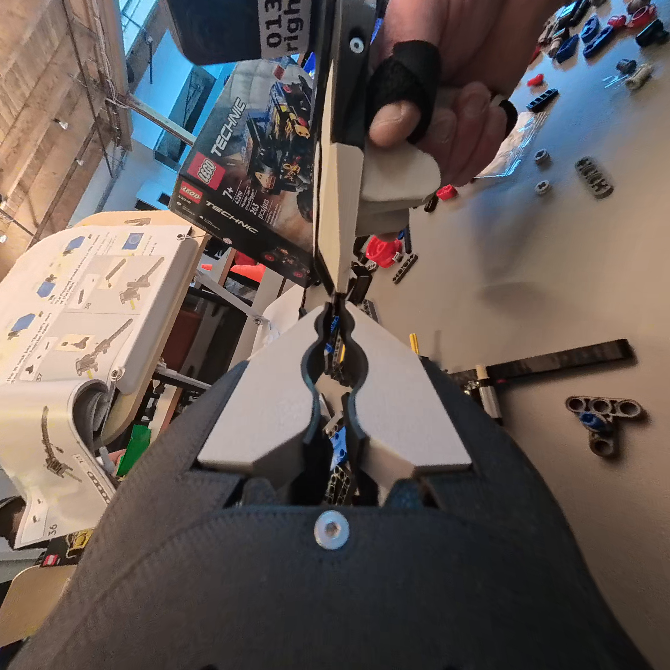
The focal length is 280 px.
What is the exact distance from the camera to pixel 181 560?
45 mm

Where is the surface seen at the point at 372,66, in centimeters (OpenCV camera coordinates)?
(1.8, -12.6, 13.2)

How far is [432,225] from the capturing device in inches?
9.84

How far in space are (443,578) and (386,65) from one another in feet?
0.565

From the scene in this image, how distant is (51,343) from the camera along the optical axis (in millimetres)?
330

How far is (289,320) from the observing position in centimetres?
43.3

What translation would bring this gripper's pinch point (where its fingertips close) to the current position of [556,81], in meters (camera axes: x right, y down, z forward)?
(0.155, -0.162, 0.045)

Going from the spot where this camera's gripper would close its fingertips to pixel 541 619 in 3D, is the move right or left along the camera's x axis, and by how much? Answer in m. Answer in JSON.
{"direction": "right", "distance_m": 0.029}

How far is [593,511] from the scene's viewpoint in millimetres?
112

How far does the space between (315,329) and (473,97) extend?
152 millimetres

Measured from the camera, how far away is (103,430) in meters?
0.287

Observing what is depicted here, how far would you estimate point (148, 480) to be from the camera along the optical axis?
0.060 metres

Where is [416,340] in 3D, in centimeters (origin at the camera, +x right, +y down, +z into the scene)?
(5.8, 0.4, 20.1)

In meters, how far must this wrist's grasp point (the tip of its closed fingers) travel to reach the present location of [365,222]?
0.057

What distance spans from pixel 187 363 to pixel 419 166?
57.88 inches

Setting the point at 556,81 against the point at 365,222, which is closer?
the point at 365,222

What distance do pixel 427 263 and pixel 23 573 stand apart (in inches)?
85.05

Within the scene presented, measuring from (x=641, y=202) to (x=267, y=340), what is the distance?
1.392 ft

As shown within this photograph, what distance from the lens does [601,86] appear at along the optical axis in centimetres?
17.0

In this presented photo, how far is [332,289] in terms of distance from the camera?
0.146 meters

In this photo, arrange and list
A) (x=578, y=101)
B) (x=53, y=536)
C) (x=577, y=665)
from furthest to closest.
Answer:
1. (x=53, y=536)
2. (x=578, y=101)
3. (x=577, y=665)

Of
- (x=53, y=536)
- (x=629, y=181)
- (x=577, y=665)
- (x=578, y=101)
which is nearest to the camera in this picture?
(x=577, y=665)

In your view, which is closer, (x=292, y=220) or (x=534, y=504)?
(x=534, y=504)

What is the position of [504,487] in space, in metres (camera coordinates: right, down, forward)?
(0.036, 0.032, 0.059)

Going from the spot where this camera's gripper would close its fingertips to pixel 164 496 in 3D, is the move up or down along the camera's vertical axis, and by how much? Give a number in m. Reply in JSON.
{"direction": "down", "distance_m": 0.049}

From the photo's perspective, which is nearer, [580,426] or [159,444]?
[159,444]
